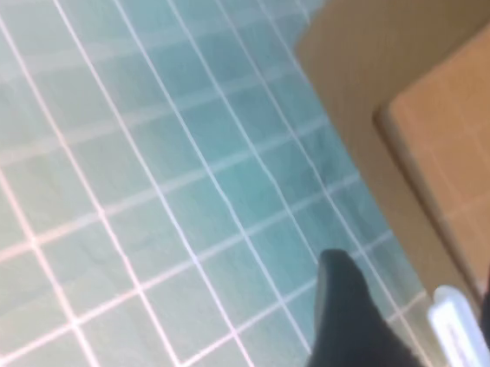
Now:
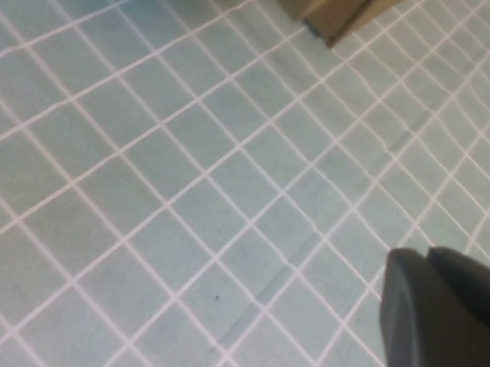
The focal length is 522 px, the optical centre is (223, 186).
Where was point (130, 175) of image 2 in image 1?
out of view
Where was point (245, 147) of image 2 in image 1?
out of view
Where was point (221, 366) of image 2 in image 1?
out of view
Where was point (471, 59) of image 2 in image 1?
out of view
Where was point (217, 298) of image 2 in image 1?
out of view
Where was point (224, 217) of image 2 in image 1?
out of view
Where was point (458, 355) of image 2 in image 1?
on the gripper
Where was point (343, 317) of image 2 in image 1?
out of view
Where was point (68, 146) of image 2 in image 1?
out of view
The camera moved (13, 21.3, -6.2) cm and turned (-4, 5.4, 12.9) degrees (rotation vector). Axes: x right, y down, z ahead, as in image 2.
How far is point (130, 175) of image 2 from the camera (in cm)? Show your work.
Match in image 1: out of view, so can't triangulate
Depth by eye ≈ 34.4 cm
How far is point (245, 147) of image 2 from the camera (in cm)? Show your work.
Match in image 1: out of view, so can't triangulate
Depth by eye ≈ 39.2 cm
